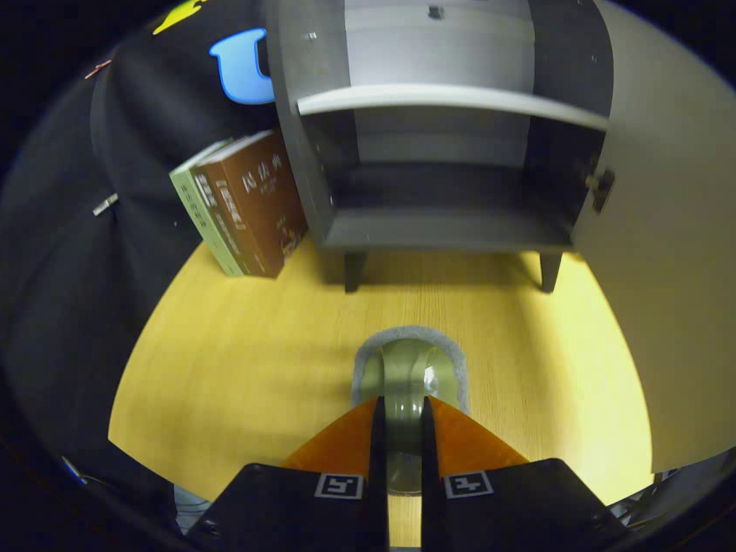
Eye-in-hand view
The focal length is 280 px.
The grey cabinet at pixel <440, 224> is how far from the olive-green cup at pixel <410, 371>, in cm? Approx. 26 centimetres
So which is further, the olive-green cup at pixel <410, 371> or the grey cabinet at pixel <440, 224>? The grey cabinet
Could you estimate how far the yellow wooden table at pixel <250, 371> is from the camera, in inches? Approx. 14 inches
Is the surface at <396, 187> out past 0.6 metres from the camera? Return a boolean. False
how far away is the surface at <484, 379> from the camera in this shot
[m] Approx. 0.31 metres
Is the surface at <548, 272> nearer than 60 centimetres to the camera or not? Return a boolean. True
